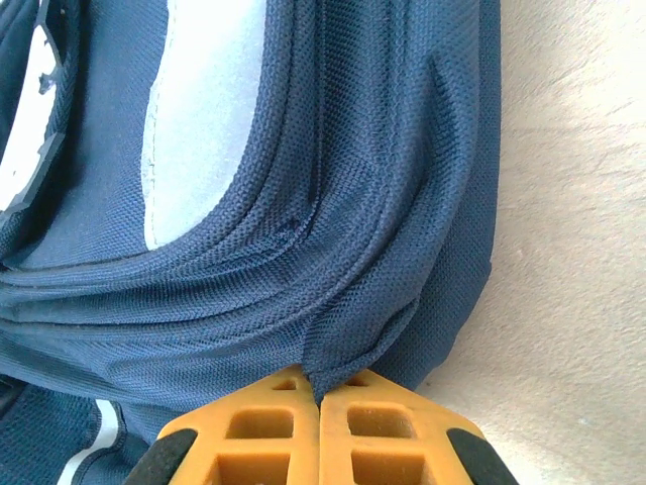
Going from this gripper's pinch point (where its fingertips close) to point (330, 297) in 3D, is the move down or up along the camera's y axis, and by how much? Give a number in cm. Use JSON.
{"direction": "up", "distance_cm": 2.3}

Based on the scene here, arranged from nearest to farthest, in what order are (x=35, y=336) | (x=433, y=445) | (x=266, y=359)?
(x=433, y=445)
(x=266, y=359)
(x=35, y=336)

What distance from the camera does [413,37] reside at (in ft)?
0.23

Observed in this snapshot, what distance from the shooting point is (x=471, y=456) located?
57mm

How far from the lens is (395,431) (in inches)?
2.88

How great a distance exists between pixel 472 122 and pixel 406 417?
0.05 meters

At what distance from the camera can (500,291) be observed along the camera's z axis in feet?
0.37

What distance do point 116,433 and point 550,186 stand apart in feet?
0.57

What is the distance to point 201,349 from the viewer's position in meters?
0.09

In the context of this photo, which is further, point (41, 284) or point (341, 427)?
point (41, 284)

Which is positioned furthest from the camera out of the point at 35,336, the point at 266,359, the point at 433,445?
the point at 35,336

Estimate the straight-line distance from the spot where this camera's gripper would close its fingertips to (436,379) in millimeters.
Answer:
44

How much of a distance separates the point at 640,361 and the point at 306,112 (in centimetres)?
9.4

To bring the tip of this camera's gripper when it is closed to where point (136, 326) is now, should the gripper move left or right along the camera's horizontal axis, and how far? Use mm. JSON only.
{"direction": "left", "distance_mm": 48}

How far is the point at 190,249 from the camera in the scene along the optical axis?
0.269ft

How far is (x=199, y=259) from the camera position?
0.08 m

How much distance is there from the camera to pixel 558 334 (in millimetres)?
101

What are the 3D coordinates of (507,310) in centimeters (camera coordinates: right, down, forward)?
(5.2, 2.0, 11.0)

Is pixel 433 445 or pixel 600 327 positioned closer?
pixel 433 445

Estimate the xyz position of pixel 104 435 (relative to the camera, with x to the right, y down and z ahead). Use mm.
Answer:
(-86, 78, 156)

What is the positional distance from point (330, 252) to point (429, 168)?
0.03m

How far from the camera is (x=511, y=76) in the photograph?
4.64 inches

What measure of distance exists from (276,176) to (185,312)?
1.59 inches

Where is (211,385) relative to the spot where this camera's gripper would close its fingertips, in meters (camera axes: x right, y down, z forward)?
(-0.028, 0.002, 0.005)

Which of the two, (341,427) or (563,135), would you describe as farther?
(563,135)

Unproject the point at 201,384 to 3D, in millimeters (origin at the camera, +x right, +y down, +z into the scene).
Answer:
(-30, 36, 99)

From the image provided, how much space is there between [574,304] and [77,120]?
0.568ft
